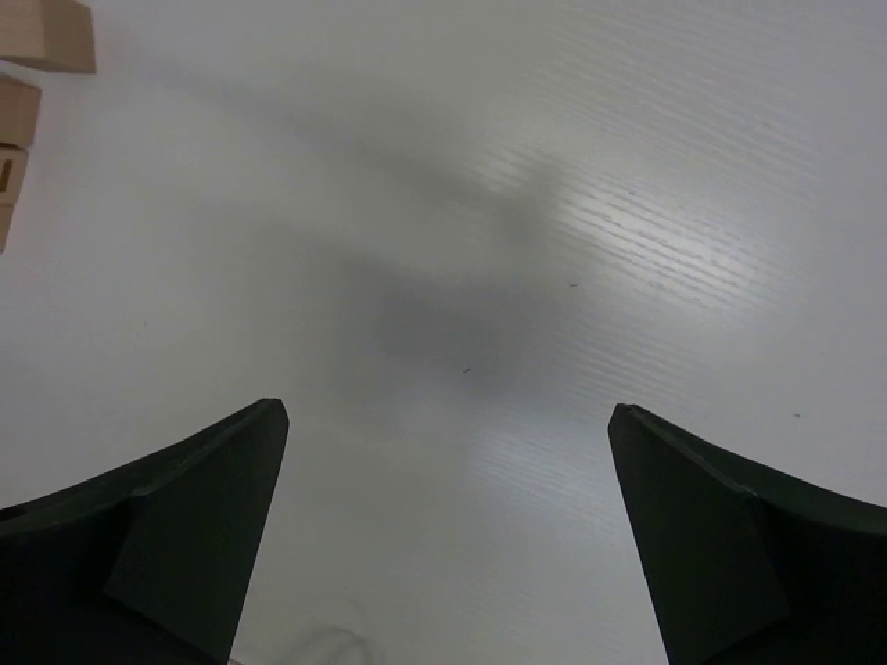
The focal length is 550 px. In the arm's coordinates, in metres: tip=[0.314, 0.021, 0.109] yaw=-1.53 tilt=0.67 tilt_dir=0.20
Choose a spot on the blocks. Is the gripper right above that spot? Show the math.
Blocks: at (39, 42)
Going straight down, the gripper lands at: (478, 332)
Error right in the picture ≈ -0.192 m
Error up in the picture ≈ 0.134 m
Picture right, in the arm's axes = (cos(yaw), sin(yaw)) = (cos(-1.53), sin(-1.53)) = (0.041, -0.999)
Picture up, in the arm's axes = (-sin(yaw), cos(yaw)) = (0.999, 0.041)
Move = error right × picture right + error up × picture up = -0.192 × (0.041, -0.999) + 0.134 × (0.999, 0.041) = (0.126, 0.197) m
Target = tip + move = (0.314, 0.021) + (0.126, 0.197) = (0.440, 0.218) m
Distance to move = √(0.126² + 0.197²) = 0.234 m
Lined up (within 0.02 m)? 0.234 ≥ 0.02, so no
